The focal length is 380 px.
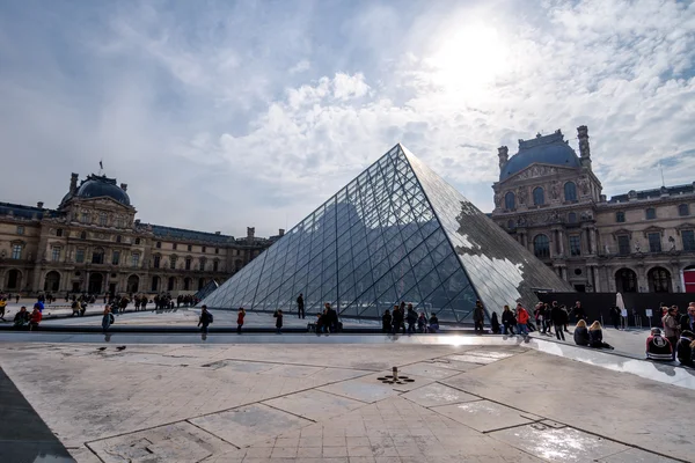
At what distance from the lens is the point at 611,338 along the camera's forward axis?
1315cm

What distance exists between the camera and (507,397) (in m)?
5.37

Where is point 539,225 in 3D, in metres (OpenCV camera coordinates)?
(24.50, -0.81, 48.16)

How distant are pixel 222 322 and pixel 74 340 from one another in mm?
6725

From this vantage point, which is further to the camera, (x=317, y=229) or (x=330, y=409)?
(x=317, y=229)

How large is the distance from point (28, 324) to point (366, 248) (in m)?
14.2

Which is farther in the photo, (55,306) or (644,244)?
(644,244)

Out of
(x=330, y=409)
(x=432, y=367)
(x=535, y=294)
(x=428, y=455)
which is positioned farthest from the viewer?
(x=535, y=294)

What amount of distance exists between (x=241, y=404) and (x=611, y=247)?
53.8 meters

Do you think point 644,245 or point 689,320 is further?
point 644,245

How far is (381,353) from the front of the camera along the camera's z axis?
9.30m

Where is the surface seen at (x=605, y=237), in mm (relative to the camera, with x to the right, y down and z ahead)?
(32337, 799, 47281)

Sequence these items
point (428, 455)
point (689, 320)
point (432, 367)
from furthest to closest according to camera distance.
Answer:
point (689, 320)
point (432, 367)
point (428, 455)

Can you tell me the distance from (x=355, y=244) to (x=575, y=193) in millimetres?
39822

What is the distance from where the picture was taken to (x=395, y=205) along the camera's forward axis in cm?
2209

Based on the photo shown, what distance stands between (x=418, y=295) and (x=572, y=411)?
11059 mm

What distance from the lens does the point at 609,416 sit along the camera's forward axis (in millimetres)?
4605

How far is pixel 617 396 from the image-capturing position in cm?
553

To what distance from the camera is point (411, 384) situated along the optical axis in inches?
237

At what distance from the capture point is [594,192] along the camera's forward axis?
50.2 metres

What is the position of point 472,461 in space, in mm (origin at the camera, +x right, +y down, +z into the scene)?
(1091, 2015, 3303)

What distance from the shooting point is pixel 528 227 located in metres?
48.9

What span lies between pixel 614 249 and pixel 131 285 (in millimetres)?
69010
